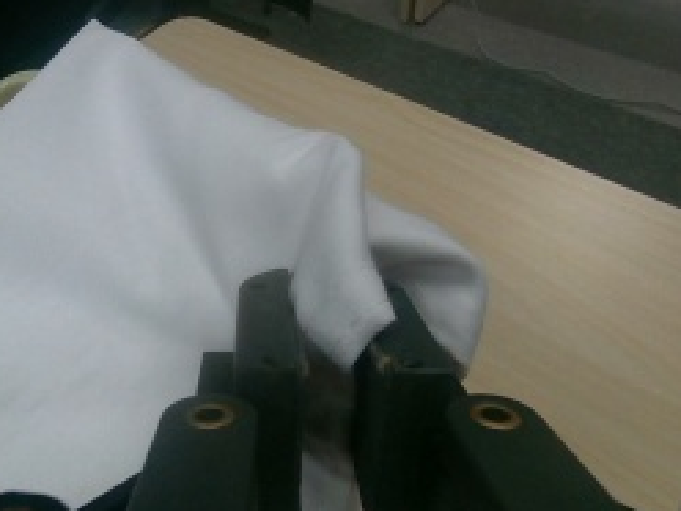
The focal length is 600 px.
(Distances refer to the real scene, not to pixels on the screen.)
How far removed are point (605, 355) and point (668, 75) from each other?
5.057 ft

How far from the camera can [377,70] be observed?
1590 mm

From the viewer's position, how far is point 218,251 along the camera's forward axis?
128 mm

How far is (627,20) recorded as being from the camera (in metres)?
1.744

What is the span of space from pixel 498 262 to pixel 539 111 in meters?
1.281

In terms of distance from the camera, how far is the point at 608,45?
5.489 feet

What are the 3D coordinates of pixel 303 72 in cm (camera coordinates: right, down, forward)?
(-2.8, -13.0, 43.2)

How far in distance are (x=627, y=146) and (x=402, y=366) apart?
4.981 feet

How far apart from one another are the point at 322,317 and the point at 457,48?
5.536 ft

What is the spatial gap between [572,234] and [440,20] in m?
1.536

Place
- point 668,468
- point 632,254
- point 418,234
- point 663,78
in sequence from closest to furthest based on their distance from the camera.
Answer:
point 418,234
point 668,468
point 632,254
point 663,78

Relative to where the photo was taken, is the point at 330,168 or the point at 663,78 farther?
the point at 663,78

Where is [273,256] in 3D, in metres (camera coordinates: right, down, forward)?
(-0.014, 0.000, 0.120)

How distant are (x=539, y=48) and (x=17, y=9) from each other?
4.155ft

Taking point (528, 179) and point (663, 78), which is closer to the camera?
point (528, 179)

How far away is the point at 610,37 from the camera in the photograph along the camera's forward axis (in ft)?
5.563

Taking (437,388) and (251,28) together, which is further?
(251,28)

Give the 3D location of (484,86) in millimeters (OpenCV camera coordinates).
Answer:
(350, -418, 1558)

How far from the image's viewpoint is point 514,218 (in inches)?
13.76

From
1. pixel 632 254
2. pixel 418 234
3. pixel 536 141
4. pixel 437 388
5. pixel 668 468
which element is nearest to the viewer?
pixel 437 388

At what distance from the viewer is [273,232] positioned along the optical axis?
12.1cm

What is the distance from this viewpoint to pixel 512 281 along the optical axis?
0.322 m

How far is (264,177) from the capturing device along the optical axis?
0.124 meters
